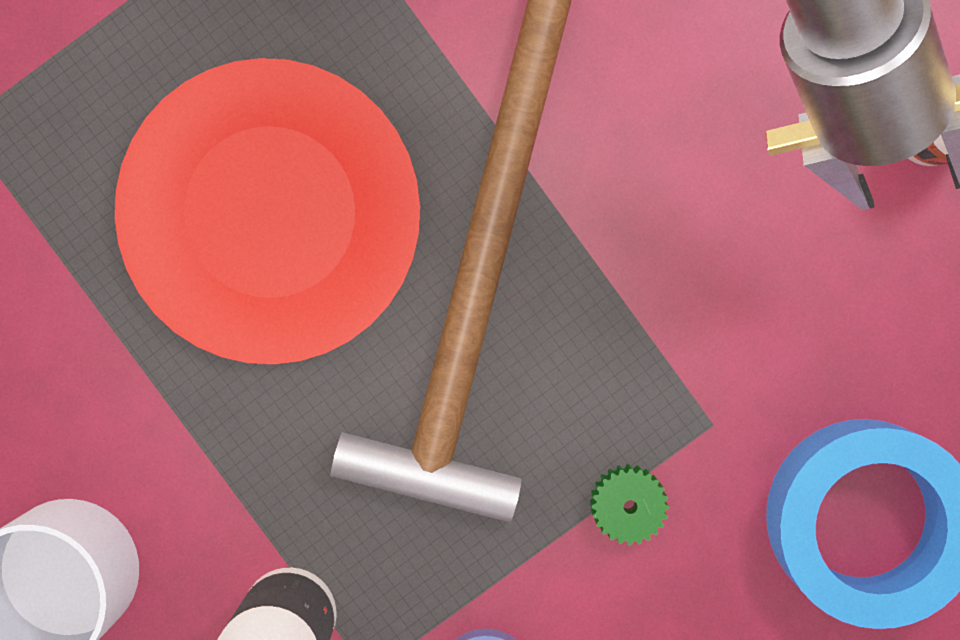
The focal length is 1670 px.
A string stretched from the plate near (267, 211) to the gear near (635, 516) would measure 0.283 meters.
The surface at (67, 182) sits 0.994 meters from the camera.
Measured from the camera, the hammer near (471, 301) is 0.972 meters away.
